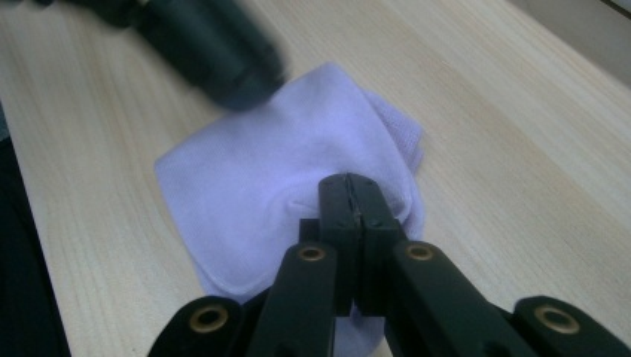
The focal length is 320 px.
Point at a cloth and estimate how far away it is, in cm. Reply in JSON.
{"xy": [240, 174], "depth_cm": 10.6}
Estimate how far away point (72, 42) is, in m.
0.177
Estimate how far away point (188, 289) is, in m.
0.123
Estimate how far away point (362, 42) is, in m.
0.155
